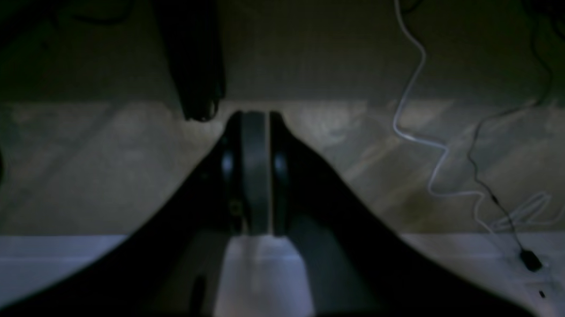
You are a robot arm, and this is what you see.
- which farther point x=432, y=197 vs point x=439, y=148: point x=432, y=197
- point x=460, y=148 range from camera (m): 0.976
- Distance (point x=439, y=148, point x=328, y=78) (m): 0.462
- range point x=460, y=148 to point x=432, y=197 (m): 0.227
